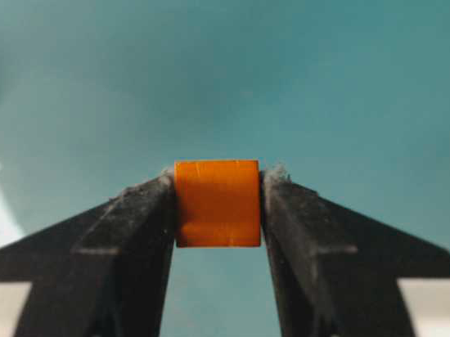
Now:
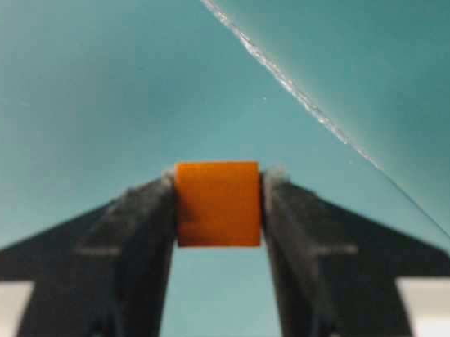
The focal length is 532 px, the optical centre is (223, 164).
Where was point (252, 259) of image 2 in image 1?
[420, 206]
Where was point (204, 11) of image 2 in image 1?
out of view
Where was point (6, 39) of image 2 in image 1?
out of view
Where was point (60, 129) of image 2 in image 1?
[246, 49]
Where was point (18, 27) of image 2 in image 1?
out of view
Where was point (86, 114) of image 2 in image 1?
[274, 38]
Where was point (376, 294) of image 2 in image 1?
on the gripper
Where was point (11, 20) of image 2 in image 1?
out of view
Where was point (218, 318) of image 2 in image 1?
hidden
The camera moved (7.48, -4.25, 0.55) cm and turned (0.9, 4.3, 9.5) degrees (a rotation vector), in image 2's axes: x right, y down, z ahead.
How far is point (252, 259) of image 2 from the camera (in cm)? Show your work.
Match in image 1: (420, 206)
Lens distortion: small
With the camera's turn undone = (420, 206) rotated by (-0.9, -4.3, -9.5) degrees = (381, 184)
Shift in x = 381 - 252 = 129 px
Pixels from centre = 381 - 223 = 158 px
Depth = (focal length * move right - pixels from centre * move ahead) / shift = (532 * 7.48 - 158 * 0.55) / 129 = (3979.36 - 86.9) / 129 = 3892.46 / 129 = 30.2 cm
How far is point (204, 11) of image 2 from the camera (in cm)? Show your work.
Match in image 1: out of view, so can't triangulate
Estimated depth ~ 31.3 cm
